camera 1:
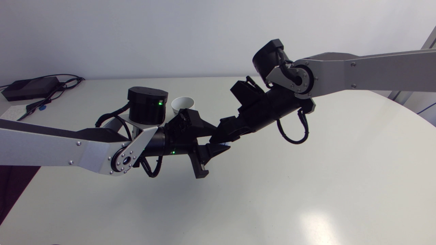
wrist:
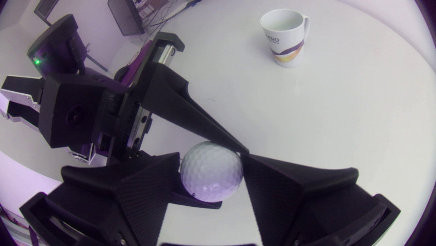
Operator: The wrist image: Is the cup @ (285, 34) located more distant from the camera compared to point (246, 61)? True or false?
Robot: False
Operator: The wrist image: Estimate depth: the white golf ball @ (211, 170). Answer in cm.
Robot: 9.6cm
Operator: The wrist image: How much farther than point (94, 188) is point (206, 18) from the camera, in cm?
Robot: 50.4cm
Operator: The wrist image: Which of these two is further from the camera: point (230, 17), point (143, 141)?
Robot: Point (230, 17)
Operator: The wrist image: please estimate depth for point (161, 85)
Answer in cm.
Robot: 9.5cm
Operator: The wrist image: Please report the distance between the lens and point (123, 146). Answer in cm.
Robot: 10.9cm
